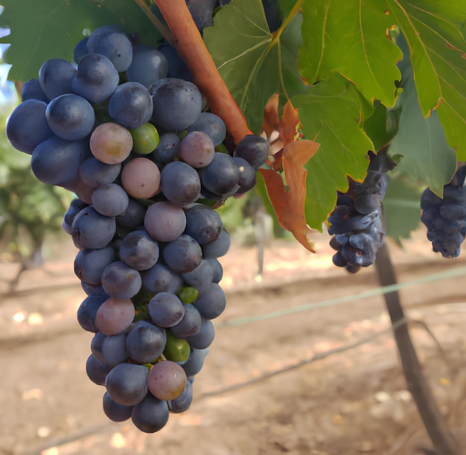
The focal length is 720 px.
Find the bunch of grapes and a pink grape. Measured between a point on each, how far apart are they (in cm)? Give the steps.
Bunch of grapes: pixel (138, 214), depth ~ 27.6 cm
Pink grape: pixel (111, 143), depth ~ 25.9 cm
Offset in the image plane ~ 2.6 cm
Depth offset = 27.6 - 25.9 = 1.7 cm
Distance = sqrt(offset in the image plane**2 + depth offset**2) = sqrt(2.6**2 + 1.7**2) = 3.1 cm
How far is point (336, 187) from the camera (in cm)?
34.2
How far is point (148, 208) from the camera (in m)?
0.275
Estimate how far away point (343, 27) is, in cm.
33.1
